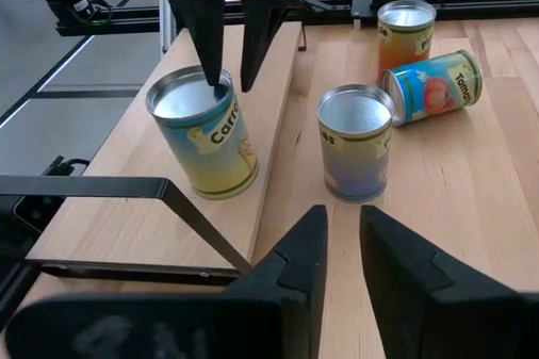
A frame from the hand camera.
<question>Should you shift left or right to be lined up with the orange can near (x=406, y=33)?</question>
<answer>For the orange can near (x=406, y=33), it's right.</answer>
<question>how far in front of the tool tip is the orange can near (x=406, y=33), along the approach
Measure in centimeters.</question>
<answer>That'd be 32 centimeters.</answer>
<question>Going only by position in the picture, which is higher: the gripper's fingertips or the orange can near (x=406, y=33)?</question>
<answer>The orange can near (x=406, y=33) is higher in the picture.</answer>
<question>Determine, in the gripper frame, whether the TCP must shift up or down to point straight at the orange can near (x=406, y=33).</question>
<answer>The gripper should go up.</answer>
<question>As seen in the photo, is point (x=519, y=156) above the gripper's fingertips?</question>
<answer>Yes.</answer>
